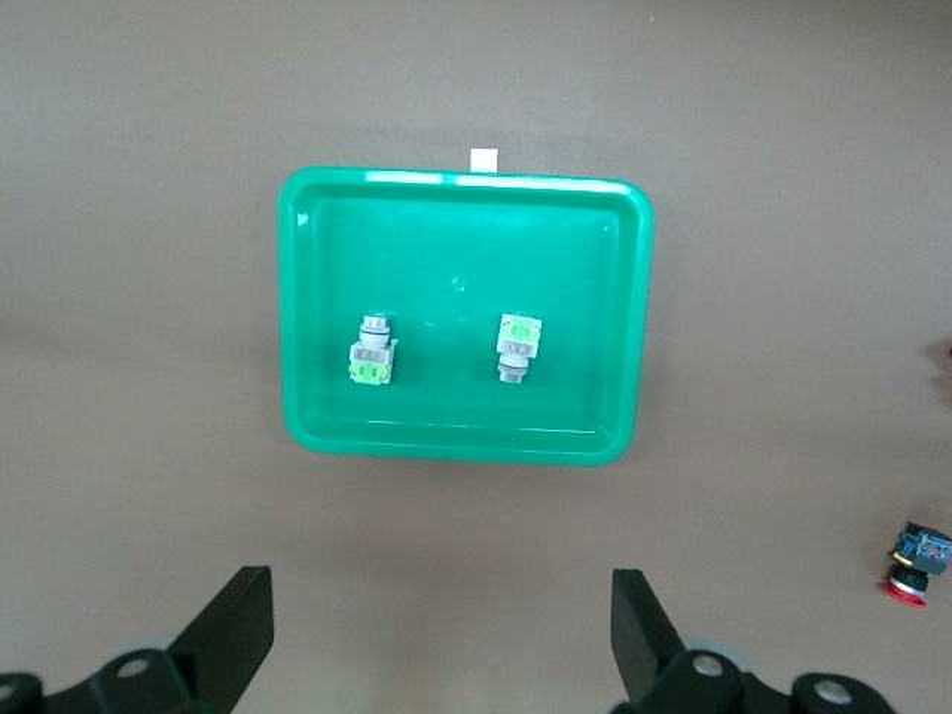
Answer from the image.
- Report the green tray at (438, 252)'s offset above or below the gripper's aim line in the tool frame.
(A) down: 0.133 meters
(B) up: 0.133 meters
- (B)
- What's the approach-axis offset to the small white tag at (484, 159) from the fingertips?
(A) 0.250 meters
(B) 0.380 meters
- (B)
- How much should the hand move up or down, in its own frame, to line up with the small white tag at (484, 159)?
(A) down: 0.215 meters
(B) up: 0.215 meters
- (B)
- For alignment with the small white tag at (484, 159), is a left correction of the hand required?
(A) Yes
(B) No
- (B)
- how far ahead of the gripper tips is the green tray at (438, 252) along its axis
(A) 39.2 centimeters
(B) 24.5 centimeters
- (A)
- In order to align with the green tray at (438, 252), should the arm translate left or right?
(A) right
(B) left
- (B)
